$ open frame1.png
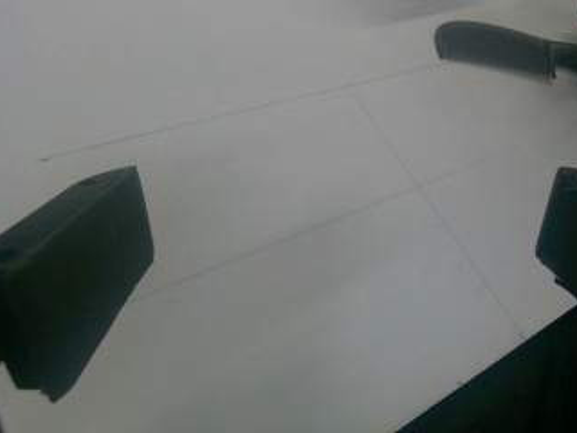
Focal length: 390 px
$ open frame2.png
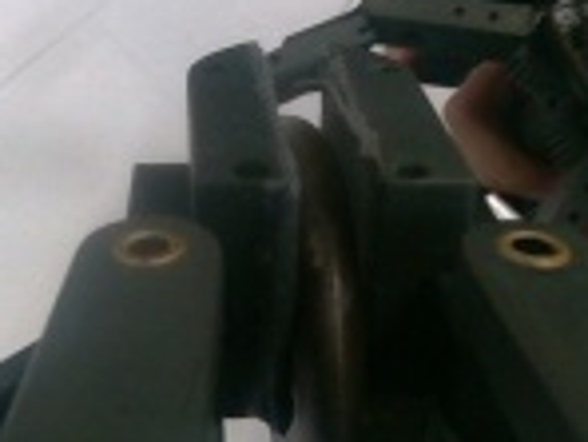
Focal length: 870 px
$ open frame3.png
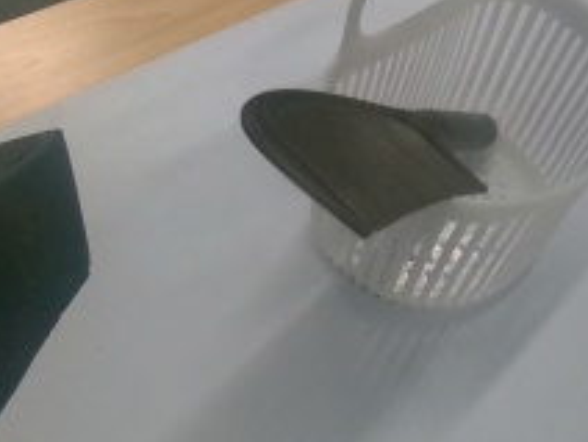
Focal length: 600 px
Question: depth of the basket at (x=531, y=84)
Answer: 11.1 in

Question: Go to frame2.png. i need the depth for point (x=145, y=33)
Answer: 15.5 in

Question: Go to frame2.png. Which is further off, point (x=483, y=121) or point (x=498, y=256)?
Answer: point (x=483, y=121)

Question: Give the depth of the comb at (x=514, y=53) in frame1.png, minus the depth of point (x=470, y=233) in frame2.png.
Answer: 9.5 in

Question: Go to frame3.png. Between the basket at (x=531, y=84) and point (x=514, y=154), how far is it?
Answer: 1.6 in

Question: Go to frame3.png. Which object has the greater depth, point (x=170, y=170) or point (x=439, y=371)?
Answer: point (x=170, y=170)

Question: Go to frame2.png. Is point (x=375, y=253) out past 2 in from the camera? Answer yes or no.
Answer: yes

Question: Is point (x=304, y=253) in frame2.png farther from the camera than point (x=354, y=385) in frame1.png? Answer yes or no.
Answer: no

